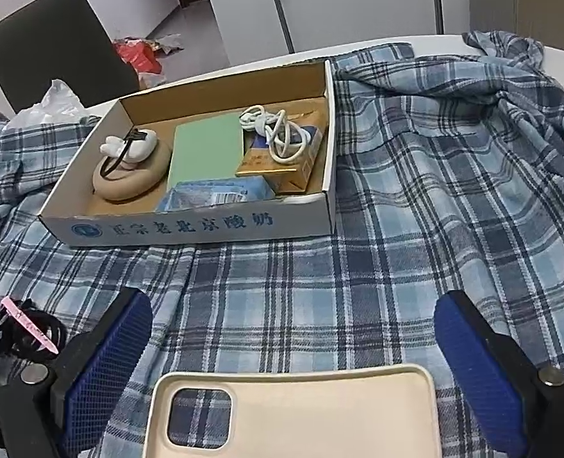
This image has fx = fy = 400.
Estimate, in the real 3D scene, the distance from the dark chair seen at <54, 46> to the cardboard box seen at <195, 229>.
I'd say 100.0 centimeters.
what's the real distance the beige phone case seen at <291, 437> to the clip seen at <30, 325>
Close to 20.4 centimeters.
What's the z-distance of the cardboard box seen at <195, 229> from the camera?
26.4 centimeters.
